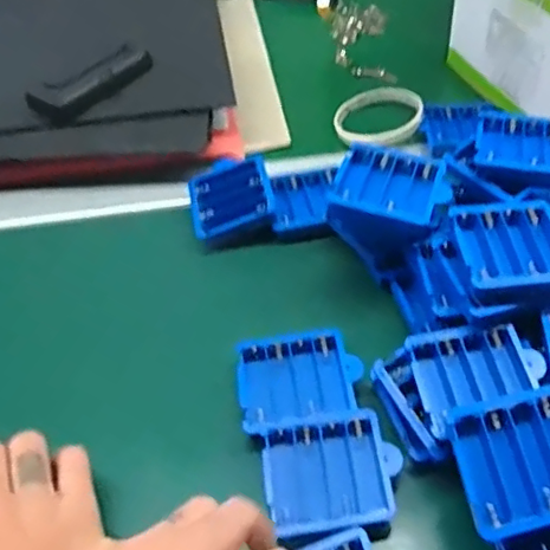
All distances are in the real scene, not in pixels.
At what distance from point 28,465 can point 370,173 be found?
266 millimetres

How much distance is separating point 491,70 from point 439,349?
1.115 ft

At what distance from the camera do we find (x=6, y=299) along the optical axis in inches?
23.58

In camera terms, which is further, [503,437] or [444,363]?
[444,363]

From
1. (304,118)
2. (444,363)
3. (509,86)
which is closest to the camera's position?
(444,363)

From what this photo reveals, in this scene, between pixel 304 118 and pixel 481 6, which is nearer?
pixel 481 6

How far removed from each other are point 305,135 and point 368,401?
1.597ft

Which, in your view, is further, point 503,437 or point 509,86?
point 509,86

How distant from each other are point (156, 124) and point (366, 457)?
34.9cm

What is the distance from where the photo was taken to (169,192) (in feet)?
1.824

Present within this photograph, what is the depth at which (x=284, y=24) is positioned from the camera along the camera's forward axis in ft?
2.597

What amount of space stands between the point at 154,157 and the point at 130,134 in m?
0.037

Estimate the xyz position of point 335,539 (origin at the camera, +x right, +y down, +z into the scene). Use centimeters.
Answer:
(3.3, 13.6, 36.1)

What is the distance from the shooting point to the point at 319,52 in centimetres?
80.3

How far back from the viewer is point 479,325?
0.400 m

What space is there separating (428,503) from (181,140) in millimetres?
374

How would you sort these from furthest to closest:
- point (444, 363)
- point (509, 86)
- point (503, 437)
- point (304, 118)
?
point (304, 118)
point (509, 86)
point (444, 363)
point (503, 437)

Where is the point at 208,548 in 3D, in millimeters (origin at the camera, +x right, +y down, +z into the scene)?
(-26, 111, 293)

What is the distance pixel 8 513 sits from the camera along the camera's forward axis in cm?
34.4

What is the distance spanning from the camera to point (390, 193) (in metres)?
0.443

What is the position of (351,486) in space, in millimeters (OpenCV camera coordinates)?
(46, 120, 394)

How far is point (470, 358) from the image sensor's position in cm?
39.8

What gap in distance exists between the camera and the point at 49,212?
564mm
